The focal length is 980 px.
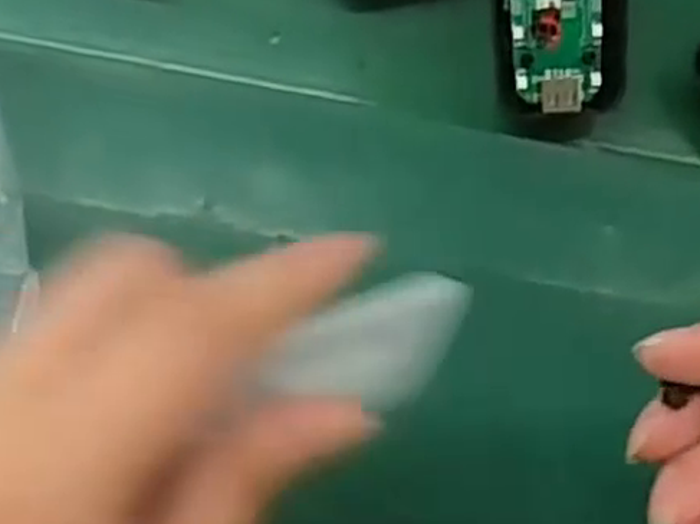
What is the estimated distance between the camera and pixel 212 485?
0.605 ft

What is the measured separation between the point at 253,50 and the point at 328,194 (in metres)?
0.058

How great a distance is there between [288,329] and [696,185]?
0.190m

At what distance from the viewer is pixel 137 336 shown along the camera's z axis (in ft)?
0.558

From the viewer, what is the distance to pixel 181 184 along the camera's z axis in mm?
324

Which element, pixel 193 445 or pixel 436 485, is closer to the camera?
pixel 193 445

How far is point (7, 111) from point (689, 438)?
227mm

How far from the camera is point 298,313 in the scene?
0.630 ft

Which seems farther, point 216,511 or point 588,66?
point 588,66

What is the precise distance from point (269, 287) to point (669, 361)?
0.273 ft

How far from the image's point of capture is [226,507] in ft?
0.617

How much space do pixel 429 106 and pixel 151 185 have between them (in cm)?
9.4

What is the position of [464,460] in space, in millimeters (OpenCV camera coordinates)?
(38, 65, 317)

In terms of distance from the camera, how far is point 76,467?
6.25 inches

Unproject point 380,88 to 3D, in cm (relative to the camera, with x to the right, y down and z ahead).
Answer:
(1.0, -5.9, 33.5)

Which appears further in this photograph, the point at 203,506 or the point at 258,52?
the point at 258,52

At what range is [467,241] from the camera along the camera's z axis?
31.8 cm

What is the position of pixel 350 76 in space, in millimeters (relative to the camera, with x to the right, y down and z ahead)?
(0, -63, 337)

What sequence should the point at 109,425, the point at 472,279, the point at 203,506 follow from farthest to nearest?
1. the point at 472,279
2. the point at 203,506
3. the point at 109,425

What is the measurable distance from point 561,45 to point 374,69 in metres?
0.064

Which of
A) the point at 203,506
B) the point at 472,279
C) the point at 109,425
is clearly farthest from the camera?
the point at 472,279

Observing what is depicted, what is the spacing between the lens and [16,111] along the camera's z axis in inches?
12.55

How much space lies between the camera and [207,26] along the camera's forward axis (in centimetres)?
34.4
